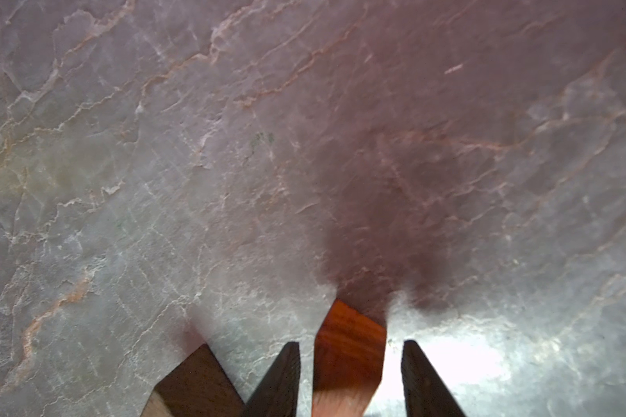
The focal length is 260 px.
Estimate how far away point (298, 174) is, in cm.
11.5
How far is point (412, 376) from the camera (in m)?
0.087
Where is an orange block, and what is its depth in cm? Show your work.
Pixel: (350, 338)
Endpoints: (313, 372), (380, 380)
Span in pixels = sqrt((380 - 313)^2 + (380 - 372)^2) = 67 px
Real span ≈ 2.5 cm
Distance from the camera = focal length * real span / span in pixels = 260 * 2.5 / 67 = 9.7 cm
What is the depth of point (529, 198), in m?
0.097
